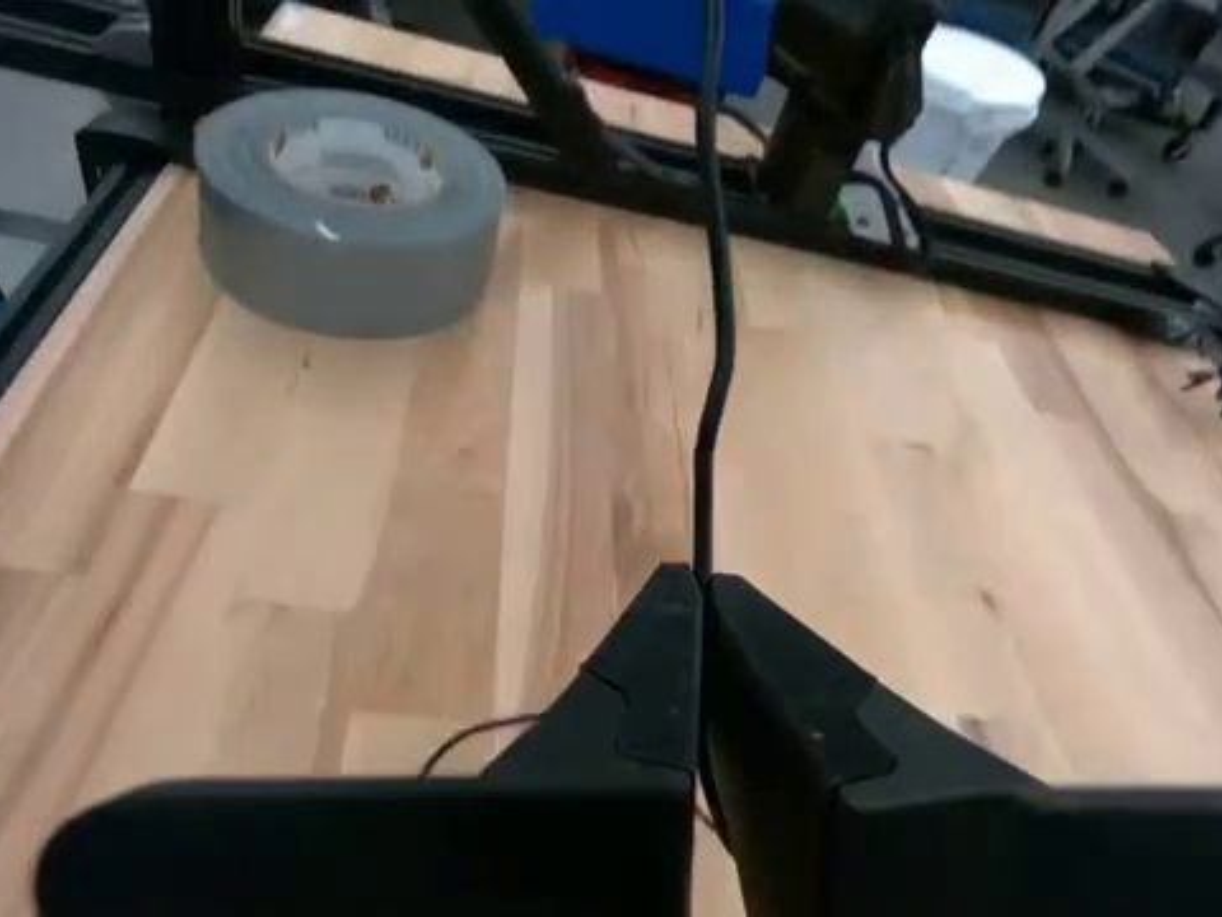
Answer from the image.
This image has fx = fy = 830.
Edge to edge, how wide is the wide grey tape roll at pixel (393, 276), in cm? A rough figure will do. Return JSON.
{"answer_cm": 12}
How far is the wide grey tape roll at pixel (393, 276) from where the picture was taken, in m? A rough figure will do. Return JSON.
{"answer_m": 0.35}
